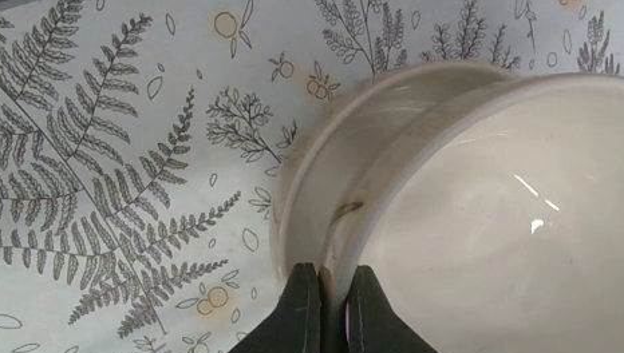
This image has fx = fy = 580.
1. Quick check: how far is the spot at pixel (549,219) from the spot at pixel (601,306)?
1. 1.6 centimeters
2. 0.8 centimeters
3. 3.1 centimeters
3
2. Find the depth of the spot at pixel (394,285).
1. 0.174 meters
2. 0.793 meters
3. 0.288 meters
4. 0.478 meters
1
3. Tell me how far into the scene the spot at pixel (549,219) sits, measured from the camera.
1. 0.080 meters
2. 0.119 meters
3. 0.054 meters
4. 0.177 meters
4
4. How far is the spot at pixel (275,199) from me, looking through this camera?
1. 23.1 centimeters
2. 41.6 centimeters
1
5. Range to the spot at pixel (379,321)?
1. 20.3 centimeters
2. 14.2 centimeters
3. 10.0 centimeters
3
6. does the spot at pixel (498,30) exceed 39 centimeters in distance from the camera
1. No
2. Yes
1
